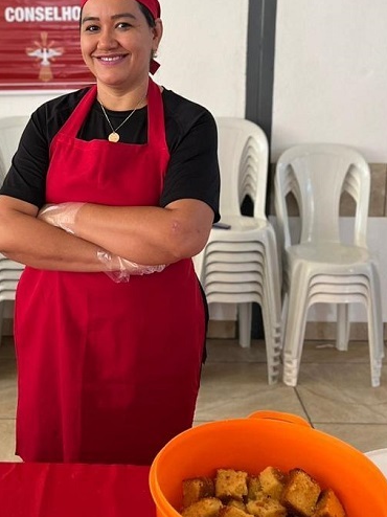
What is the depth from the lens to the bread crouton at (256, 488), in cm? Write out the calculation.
Edge pixels: (255, 474), (255, 499)
Real size across the view ~ 3.5 cm
Size in the image = 499 - 474 = 25 px
Focal length ~ 730 px
Distance from the camera = focal length * real size / size in the image = 730 * 3.5 / 25 = 102.2 cm
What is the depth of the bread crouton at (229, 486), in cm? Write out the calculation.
Edge pixels: (214, 484), (247, 484)
Real size across the view ~ 4.7 cm
Size in the image = 247 - 214 = 33 px
Distance from the camera = focal length * real size / size in the image = 730 * 4.7 / 33 = 104.0 cm
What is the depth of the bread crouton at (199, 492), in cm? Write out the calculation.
Edge pixels: (182, 497), (213, 483)
Real size across the view ~ 4.8 cm
Size in the image = sqrt((213 - 182)**2 + (497 - 483)**2) = 34 px
Distance from the camera = focal length * real size / size in the image = 730 * 4.8 / 34 = 103.1 cm
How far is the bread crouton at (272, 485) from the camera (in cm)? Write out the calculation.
Edge pixels: (271, 466), (271, 498)
Real size across the view ~ 4.5 cm
Size in the image = 498 - 466 = 32 px
Distance from the camera = focal length * real size / size in the image = 730 * 4.5 / 32 = 102.7 cm
